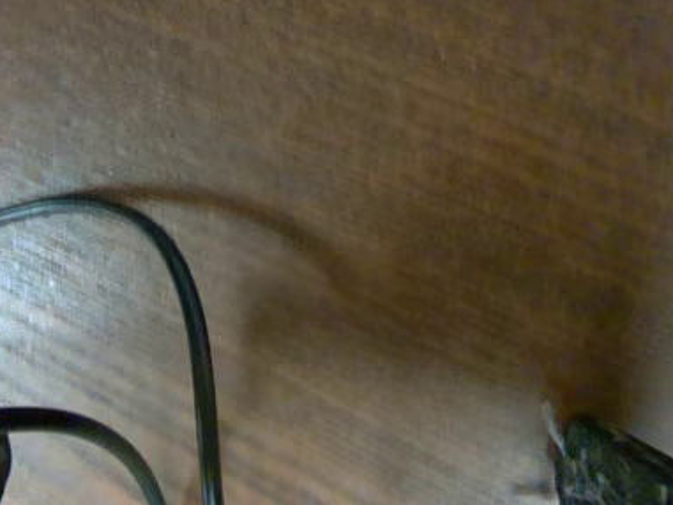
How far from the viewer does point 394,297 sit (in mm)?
107

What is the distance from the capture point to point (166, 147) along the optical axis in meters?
0.110

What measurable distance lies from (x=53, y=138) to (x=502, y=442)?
107 millimetres

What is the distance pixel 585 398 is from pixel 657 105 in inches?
1.95

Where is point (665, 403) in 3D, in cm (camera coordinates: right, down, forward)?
(5.4, 2.5, 10.0)

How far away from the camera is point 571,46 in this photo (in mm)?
93

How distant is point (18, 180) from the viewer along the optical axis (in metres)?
0.119

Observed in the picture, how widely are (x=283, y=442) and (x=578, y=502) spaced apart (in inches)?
2.12

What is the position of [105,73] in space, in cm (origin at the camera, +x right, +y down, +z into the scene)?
(-4.7, -3.6, 11.0)

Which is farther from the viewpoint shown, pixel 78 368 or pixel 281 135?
pixel 78 368

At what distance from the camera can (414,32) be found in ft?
0.318

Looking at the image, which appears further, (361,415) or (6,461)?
(361,415)

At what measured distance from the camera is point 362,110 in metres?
0.101

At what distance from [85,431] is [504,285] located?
94mm

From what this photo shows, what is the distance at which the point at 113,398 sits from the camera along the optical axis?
4.91 inches

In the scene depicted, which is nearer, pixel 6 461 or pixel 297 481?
pixel 6 461

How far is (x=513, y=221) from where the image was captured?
100mm

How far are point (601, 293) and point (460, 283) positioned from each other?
23mm

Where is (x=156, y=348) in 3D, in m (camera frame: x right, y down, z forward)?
(-0.038, 0.020, 0.120)

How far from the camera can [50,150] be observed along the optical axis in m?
0.116

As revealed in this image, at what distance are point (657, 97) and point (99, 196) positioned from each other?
0.103 m
